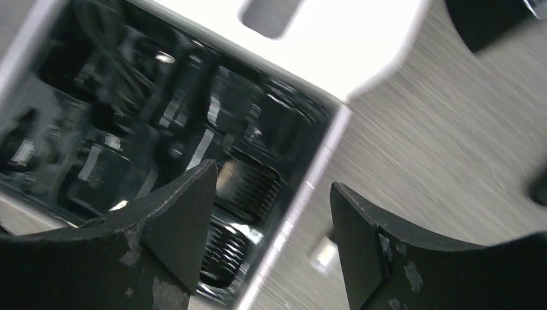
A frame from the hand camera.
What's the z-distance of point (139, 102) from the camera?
Roughly 24.9 centimetres

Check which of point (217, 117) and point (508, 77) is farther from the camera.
Point (508, 77)

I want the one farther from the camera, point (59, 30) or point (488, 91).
Point (488, 91)

